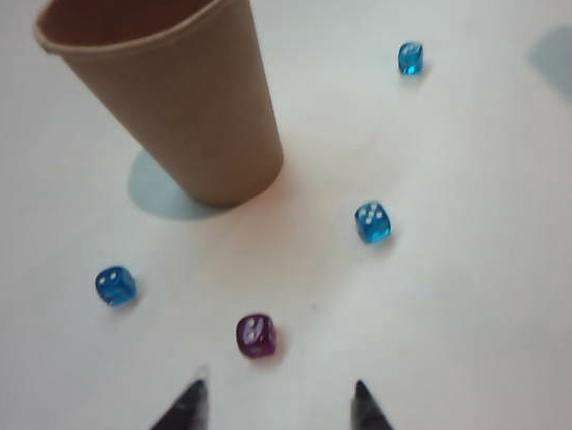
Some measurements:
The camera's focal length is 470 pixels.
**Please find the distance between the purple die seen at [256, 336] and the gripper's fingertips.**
7.7 cm.

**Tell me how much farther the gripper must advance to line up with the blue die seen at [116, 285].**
9.2 cm.

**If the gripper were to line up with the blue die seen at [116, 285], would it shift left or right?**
Left.

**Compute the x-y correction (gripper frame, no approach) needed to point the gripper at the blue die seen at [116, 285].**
Left: 7.7 cm, down: 4.4 cm.

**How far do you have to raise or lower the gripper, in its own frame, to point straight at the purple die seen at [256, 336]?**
Down: 4.3 cm.

